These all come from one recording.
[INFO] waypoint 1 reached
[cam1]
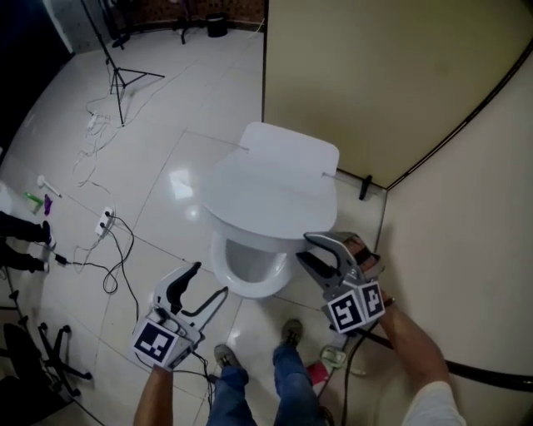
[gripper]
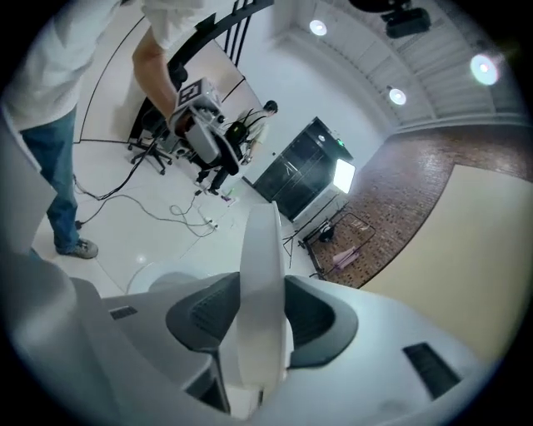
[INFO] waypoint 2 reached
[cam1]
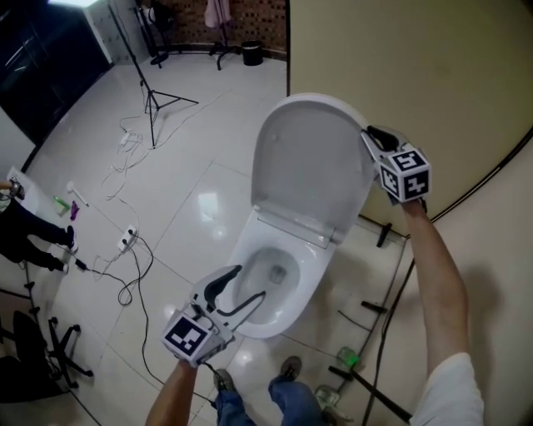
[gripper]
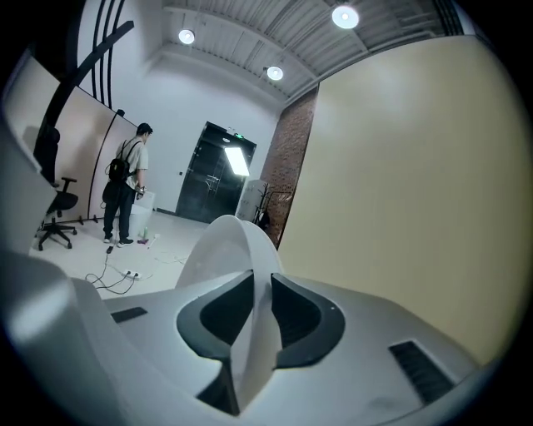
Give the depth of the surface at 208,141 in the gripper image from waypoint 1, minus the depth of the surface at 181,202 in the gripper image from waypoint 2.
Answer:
-3.29 m
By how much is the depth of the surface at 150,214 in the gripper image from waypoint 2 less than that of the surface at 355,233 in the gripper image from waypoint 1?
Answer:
0.60 m
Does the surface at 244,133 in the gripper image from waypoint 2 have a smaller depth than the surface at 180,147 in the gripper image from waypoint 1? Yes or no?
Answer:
no
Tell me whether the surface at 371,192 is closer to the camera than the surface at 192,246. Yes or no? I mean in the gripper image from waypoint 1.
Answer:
no
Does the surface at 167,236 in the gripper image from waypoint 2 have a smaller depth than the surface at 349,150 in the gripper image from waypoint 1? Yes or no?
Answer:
yes
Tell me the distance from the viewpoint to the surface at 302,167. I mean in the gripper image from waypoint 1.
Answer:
3.89 m
